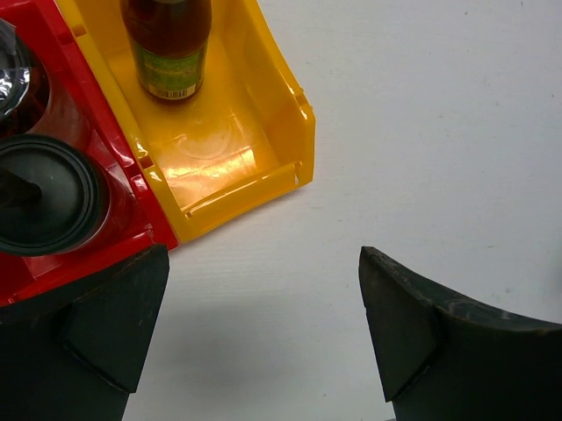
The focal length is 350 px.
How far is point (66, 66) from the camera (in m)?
0.209
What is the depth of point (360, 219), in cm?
33.3
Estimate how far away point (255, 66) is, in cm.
26.3
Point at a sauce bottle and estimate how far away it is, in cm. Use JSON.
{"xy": [169, 31], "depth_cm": 19.2}
